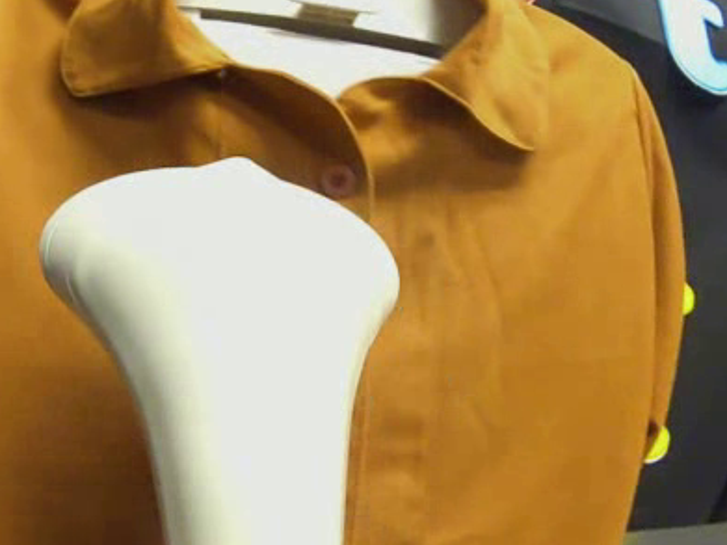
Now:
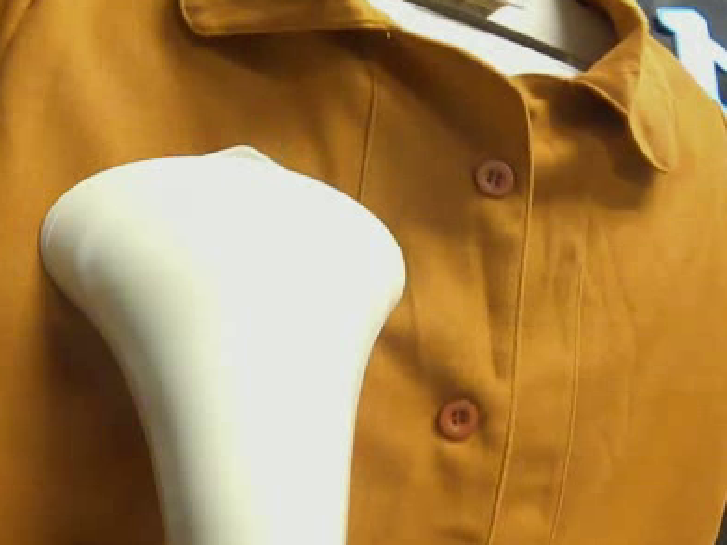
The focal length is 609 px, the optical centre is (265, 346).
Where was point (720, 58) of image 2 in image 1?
[711, 14]
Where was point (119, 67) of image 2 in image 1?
[21, 129]
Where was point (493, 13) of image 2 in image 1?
[355, 21]
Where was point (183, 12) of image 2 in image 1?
[63, 77]
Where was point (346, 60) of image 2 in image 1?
[199, 96]
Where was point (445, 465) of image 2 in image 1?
hidden
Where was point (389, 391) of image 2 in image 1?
hidden
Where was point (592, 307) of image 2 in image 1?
[451, 287]
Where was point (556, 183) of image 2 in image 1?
[403, 177]
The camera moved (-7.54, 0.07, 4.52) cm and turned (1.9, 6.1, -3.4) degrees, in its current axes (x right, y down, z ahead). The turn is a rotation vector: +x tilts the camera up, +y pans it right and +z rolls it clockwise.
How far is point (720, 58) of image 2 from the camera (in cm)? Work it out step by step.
Same point in image 1: (711, 14)
Lens distortion: too large to triangulate
Depth ≈ 72.3 cm
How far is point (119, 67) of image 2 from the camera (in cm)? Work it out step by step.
Same point in image 1: (21, 129)
Lens distortion: too large to triangulate
Depth ≈ 18.0 cm
